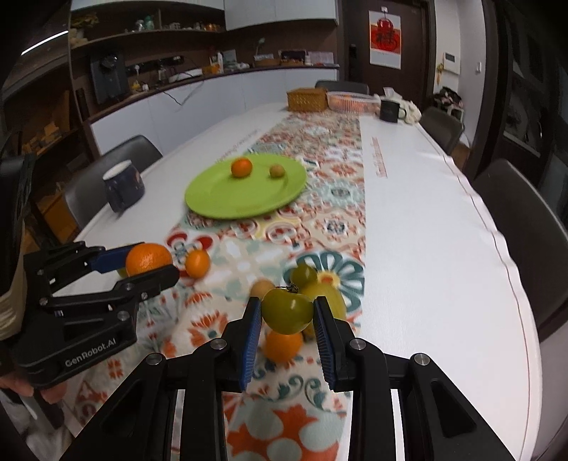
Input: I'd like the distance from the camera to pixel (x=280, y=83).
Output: Maybe 162.1 centimeters.
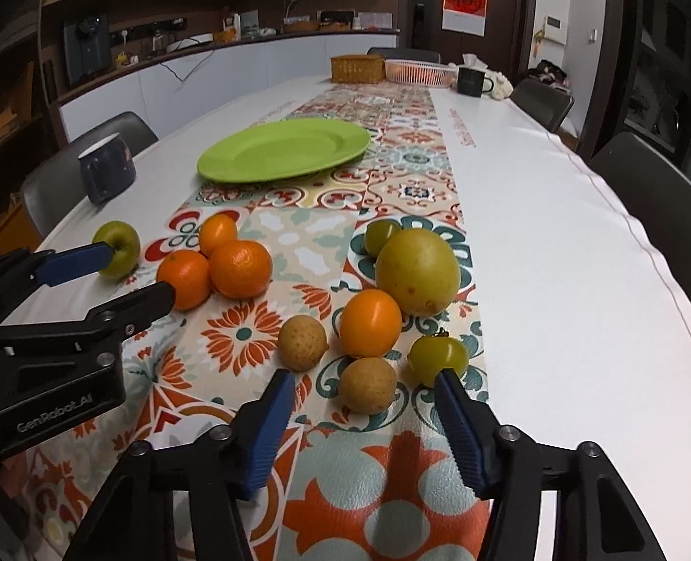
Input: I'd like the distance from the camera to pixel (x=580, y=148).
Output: Maybe 134.2 centimeters.
